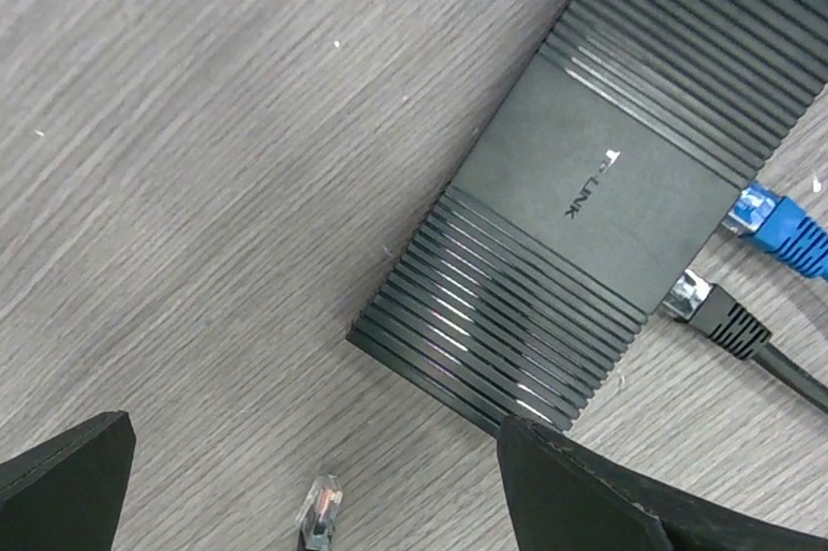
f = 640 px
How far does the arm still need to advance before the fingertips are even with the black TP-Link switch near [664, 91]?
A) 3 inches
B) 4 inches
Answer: A)
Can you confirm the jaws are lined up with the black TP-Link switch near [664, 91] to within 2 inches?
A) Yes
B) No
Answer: B)
